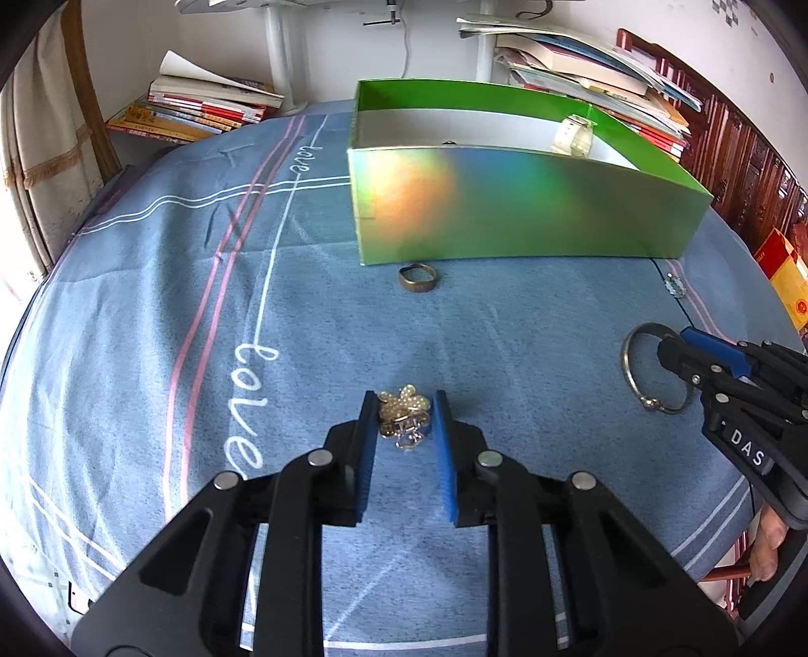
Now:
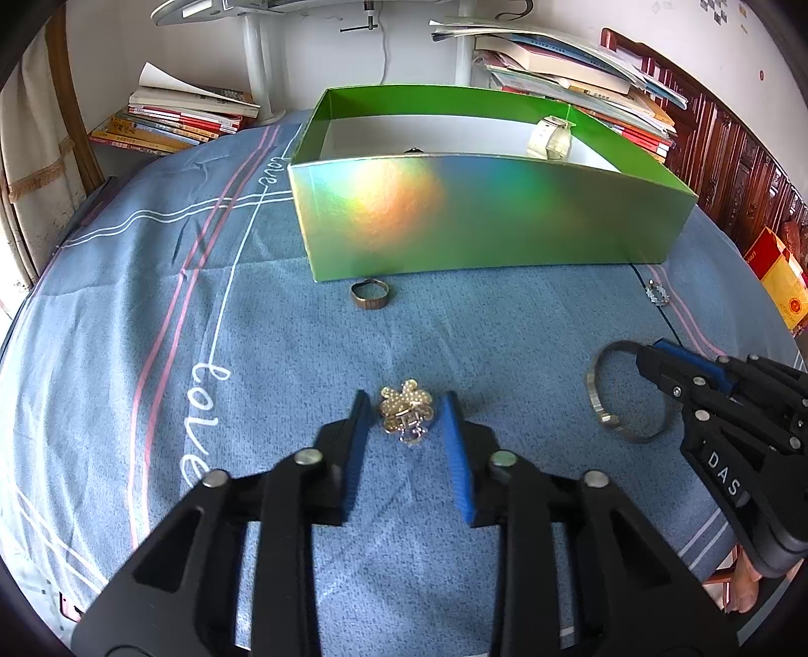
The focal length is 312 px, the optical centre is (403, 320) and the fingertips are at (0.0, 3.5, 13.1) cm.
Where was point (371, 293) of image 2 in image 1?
[418, 277]
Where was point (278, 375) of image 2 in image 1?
[330, 354]
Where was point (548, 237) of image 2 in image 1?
[579, 229]
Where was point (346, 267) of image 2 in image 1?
[393, 252]
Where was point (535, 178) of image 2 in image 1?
[560, 173]
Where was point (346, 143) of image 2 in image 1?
[380, 134]
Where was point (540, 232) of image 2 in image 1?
[572, 224]
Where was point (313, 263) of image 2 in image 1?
[362, 246]
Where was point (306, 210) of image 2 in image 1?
[361, 194]
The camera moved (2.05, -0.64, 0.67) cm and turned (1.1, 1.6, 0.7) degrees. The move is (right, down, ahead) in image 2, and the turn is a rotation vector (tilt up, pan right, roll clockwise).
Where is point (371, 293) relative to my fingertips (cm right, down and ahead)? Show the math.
Same point in image 1: (418, 277)
Lens distortion: small
With the camera's turn undone = (418, 277) rotated by (-1.1, -1.6, -0.7) degrees = (409, 283)
Shift in x = 409 - 371 = 38 px
Pixels from centre = 409 - 403 = 6 px
Depth = (focal length · move right - pixels from centre · move ahead) / shift = (312 · 2.05 - 6 · 0.67) / 38 = (639.6 - 4.02) / 38 = 635.58 / 38 = 16.7 cm
Right of the camera = (x - centre x) · depth / focal length = (371 - 403) · 16.7 / 312 = -1.7 cm
Down from the camera = (y - centre y) · depth / focal length = (293 - 320) · 16.7 / 312 = -1.4 cm
From the fingertips = (right, down, depth) - fingertips = (-1.7, -1.4, 16.7) - (0.0, 3.5, 13.1) = (-1.7, -4.9, 3.6) cm
Between the fingers? no
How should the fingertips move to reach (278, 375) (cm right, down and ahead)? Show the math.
Same point in image 1: (330, 354)
Lens distortion: too large to triangulate
Depth by eye ≈ 13.8 cm
Right of the camera ≈ -5.9 cm
Down from the camera ≈ 2.6 cm
From the fingertips = (right, down, depth) - fingertips = (-5.9, 2.6, 13.8) - (0.0, 3.5, 13.1) = (-5.9, -0.9, 0.7) cm
Between the fingers? no
